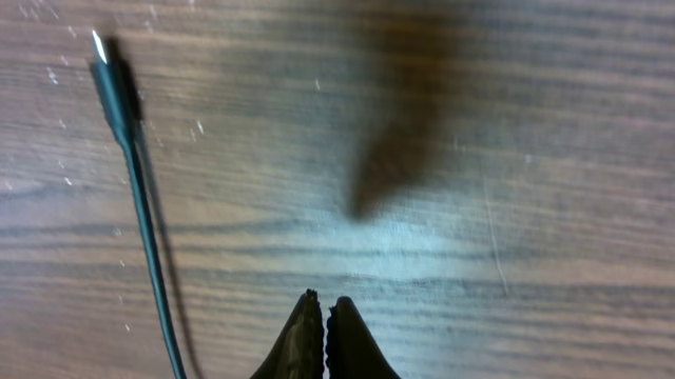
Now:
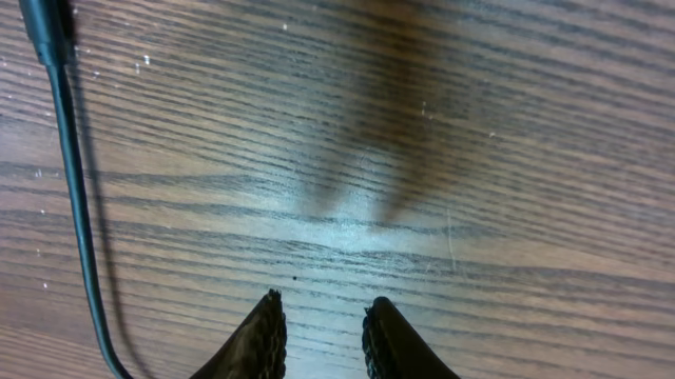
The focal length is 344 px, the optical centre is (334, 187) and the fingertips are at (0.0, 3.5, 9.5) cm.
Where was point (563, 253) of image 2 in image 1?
[623, 269]
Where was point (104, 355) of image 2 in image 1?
[176, 375]
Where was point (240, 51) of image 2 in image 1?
[281, 112]
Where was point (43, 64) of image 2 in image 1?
[119, 143]
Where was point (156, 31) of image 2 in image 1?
[207, 104]
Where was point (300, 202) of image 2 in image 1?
[347, 239]
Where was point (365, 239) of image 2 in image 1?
[413, 269]
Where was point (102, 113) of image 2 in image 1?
[167, 177]
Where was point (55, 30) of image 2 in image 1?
[126, 115]
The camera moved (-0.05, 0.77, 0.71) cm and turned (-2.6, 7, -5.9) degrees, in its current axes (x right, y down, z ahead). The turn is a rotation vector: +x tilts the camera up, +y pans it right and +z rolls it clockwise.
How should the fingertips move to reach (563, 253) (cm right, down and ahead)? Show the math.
Same point in image 1: (623, 269)
Lens distortion: small
With the camera's turn undone = (623, 269) rotated by (2.6, -7, 5.9) degrees = (547, 271)
Parallax in y = 271 - 253 = 18 px
Pixels from centre = 271 - 187 = 84 px
Depth = (focal length * move down - pixels from centre * move ahead) / parallax = (344 * 0.77 - 84 * 0.71) / 18 = (264.88 - 59.64) / 18 = 205.24 / 18 = 11.4 cm
Right of the camera = (x - centre x) * depth / focal length = (563 - 334) * 11.4 / 344 = 7.6 cm
Down from the camera = (y - centre y) * depth / focal length = (253 - 187) * 11.4 / 344 = 2.2 cm
From the fingertips = (right, down, depth) - fingertips = (7.6, 2.2, 11.4) - (0.0, 3.5, 9.5) = (7.6, -1.3, 1.9) cm
Between the fingers? no
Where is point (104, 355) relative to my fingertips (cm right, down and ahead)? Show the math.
Same point in image 1: (176, 375)
Lens distortion: small
With the camera's turn undone = (176, 375) rotated by (2.6, -7, 5.9) degrees = (107, 347)
Parallax in y = 347 - 355 = -8 px, too small to triangulate
Depth ≈ 15.6 cm
Right of the camera ≈ -10.6 cm
Down from the camera ≈ 7.7 cm
From the fingertips = (right, down, depth) - fingertips = (-10.6, 7.7, 15.6) - (0.0, 3.5, 9.5) = (-10.6, 4.2, 6.1) cm
Between the fingers? no
